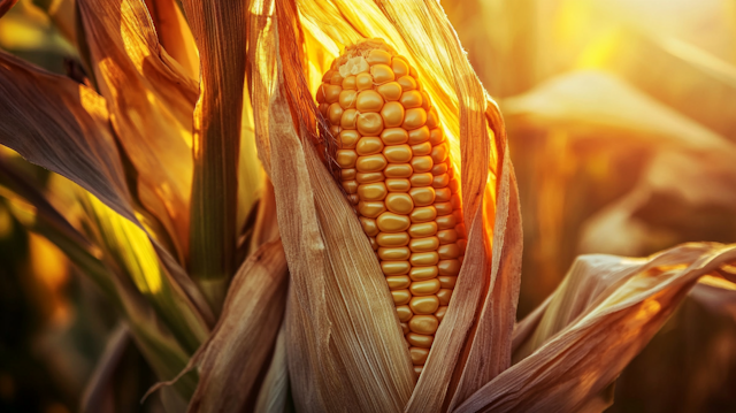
[request] What is the depth value of the corn cob at (397, 182)? Round it. Write numbers in words.
[reply] Twenty centimetres.
[request] What's the grasp width for the corn cob at (397, 182)? Round it. Write numbers in words.
[reply] Four centimetres.
